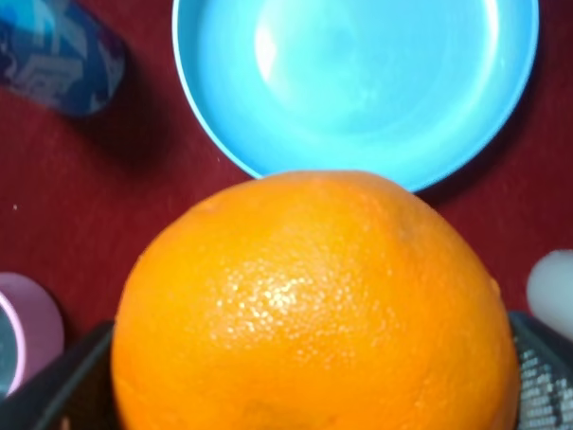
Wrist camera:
Give the depth of the point at (366, 301) relative to the camera.
=> 84 mm from the camera.
Please tell me the depth of the point at (539, 62) as seen from the camera.
=> It's 351 mm away.
Estimate how far the point at (508, 81) lies from the point at (539, 62) in the physical scene.
=> 37 mm or so.
Which of the two, the point at (317, 249) or the point at (437, 182), is further from the camera?
=> The point at (437, 182) is farther.
Where along the depth axis is the point at (508, 81), counting from the camera?
=> That's 331 mm.
So how far away from us is the point at (44, 270) in this picture?
=> Approximately 378 mm.
How far back from the lens is the point at (475, 66)?
=> It's about 349 mm away.
